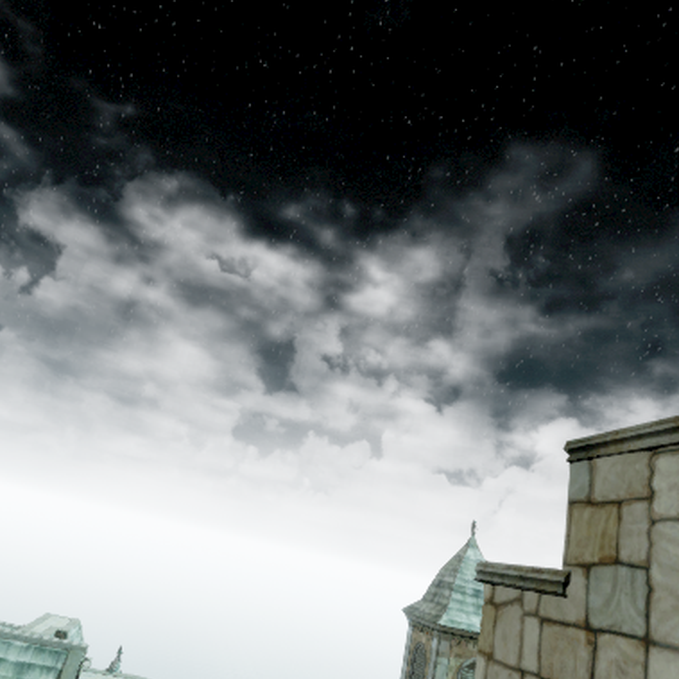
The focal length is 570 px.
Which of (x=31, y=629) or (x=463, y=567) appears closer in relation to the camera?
(x=463, y=567)

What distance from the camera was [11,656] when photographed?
27.4 meters

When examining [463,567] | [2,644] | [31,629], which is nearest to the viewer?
[2,644]

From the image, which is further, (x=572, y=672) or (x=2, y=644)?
(x=2, y=644)

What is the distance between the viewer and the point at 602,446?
3.51 metres

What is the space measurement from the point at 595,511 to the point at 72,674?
107 feet

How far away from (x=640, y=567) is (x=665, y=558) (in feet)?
0.60

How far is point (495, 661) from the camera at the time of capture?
392cm

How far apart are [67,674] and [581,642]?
106 feet

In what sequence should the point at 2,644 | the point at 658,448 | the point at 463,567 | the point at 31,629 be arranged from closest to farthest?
1. the point at 658,448
2. the point at 2,644
3. the point at 463,567
4. the point at 31,629

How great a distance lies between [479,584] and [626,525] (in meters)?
35.4

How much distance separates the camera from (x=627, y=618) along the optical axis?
9.63 feet

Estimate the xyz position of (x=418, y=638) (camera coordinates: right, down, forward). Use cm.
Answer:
(490, 1891, 3501)

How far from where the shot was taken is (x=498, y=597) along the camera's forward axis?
4116 mm

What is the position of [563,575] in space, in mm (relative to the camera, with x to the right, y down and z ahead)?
(1367, 1467, 3460)

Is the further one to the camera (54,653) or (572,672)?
(54,653)

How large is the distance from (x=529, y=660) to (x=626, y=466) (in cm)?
142

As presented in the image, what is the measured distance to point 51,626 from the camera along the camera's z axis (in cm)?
4826

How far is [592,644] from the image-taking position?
3.12 m

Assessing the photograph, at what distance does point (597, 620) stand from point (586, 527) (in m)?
0.53

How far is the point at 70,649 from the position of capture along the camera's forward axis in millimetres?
28298

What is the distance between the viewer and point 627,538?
10.2ft

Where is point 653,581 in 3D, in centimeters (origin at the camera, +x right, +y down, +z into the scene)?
(157, 123, 285)
